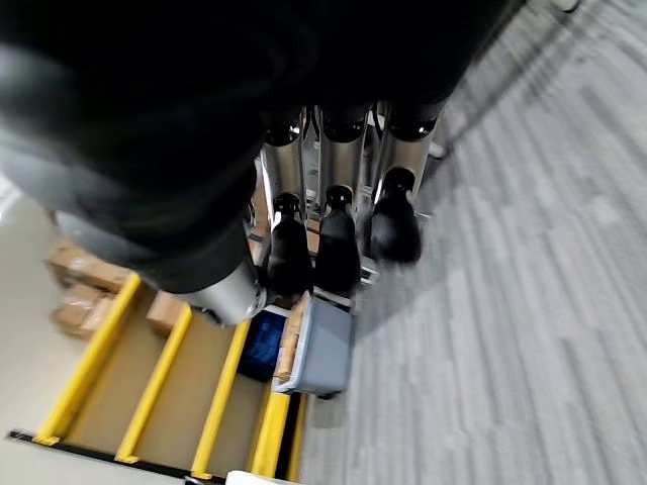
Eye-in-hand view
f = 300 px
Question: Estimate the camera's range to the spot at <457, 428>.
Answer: around 86.4cm

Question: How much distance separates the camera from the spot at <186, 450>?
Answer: around 178.4cm

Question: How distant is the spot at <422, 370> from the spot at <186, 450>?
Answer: around 153.7cm

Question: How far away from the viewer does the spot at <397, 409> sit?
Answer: around 110.1cm

